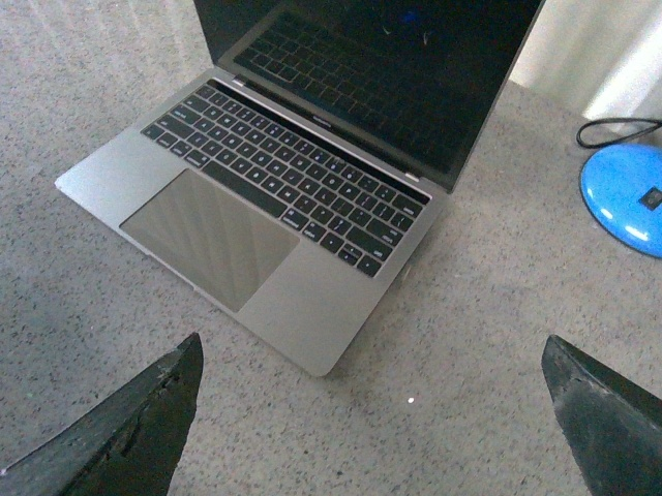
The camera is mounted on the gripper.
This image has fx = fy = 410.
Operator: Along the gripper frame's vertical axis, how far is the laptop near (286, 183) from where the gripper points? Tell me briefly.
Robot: It's 2.6 inches down in the gripper's frame.
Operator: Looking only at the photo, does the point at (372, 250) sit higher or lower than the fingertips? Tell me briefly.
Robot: The point at (372, 250) is higher in the photo.
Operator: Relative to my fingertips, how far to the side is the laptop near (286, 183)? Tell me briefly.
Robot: Looks like 2.0 inches left.
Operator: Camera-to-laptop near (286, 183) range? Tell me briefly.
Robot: That's 15.2 inches.
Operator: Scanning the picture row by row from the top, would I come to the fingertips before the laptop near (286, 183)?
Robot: No.
